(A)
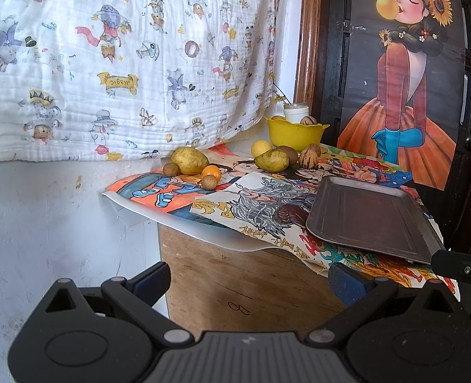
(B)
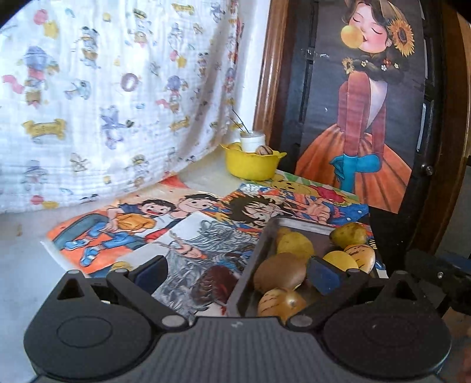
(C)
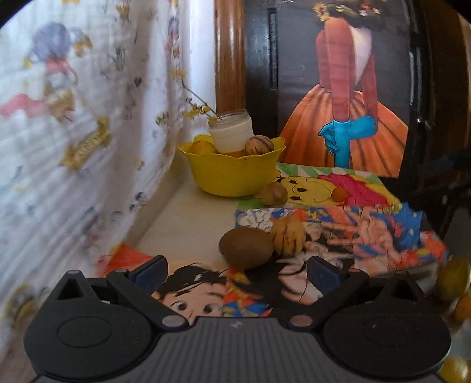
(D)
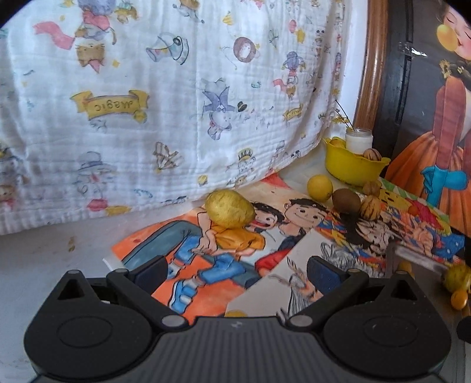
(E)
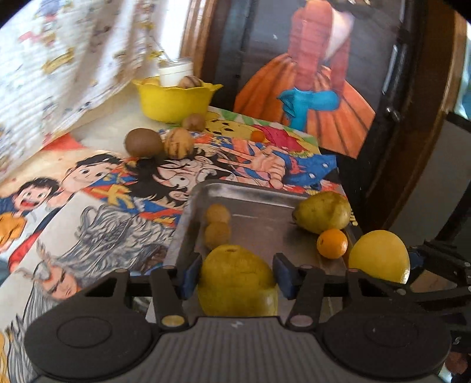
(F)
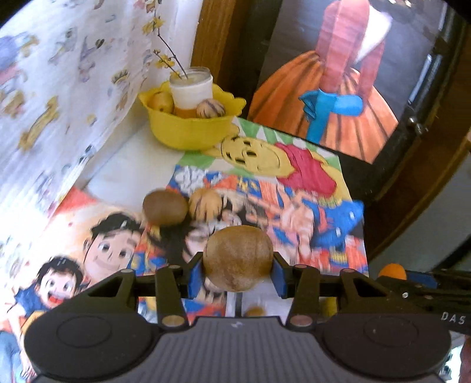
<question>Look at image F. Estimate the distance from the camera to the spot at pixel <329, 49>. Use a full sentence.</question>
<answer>The spot at pixel <329, 49> appears at a camera distance of 54.3cm.</answer>
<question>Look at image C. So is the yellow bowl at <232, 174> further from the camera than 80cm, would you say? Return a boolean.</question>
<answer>False</answer>
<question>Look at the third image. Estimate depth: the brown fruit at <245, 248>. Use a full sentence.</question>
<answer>In camera coordinates, the brown fruit at <245, 248> has a depth of 24.2cm.</answer>
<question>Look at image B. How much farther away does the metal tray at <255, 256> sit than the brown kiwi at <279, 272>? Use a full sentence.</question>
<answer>Relative to the camera, the metal tray at <255, 256> is deeper than the brown kiwi at <279, 272> by 7.0cm.</answer>
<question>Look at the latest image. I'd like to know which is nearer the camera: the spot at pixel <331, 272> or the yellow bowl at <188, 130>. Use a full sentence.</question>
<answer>Looking at the spot at pixel <331, 272> and the yellow bowl at <188, 130>, the camera sits closer to the spot at pixel <331, 272>.</answer>
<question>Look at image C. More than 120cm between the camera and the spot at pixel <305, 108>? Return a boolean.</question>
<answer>False</answer>
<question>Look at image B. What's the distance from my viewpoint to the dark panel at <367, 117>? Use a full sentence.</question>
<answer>Measured from the camera, the dark panel at <367, 117> is 82.1cm away.</answer>
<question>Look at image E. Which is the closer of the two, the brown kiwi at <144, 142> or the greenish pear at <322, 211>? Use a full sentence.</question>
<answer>Of the brown kiwi at <144, 142> and the greenish pear at <322, 211>, nearest the camera position is the greenish pear.</answer>
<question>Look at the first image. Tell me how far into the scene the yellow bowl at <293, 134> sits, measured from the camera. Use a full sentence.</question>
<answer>Measured from the camera, the yellow bowl at <293, 134> is 72.5cm away.</answer>
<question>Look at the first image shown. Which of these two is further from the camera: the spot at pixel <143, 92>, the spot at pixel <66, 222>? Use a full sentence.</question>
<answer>Of the pair the spot at pixel <143, 92> and the spot at pixel <66, 222>, the one farther out is the spot at pixel <143, 92>.</answer>
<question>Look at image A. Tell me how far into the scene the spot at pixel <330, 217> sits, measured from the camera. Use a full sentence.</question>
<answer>The spot at pixel <330, 217> lies at roughly 34.7cm from the camera.</answer>
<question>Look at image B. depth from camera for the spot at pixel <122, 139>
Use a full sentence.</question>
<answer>The z-distance from the camera to the spot at pixel <122, 139> is 33.0cm.</answer>
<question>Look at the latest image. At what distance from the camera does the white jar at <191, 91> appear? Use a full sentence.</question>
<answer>Measured from the camera, the white jar at <191, 91> is 34.3cm away.</answer>
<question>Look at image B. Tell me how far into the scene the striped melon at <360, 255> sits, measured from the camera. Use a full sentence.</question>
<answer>The estimated depth of the striped melon at <360, 255> from the camera is 27.0cm.</answer>
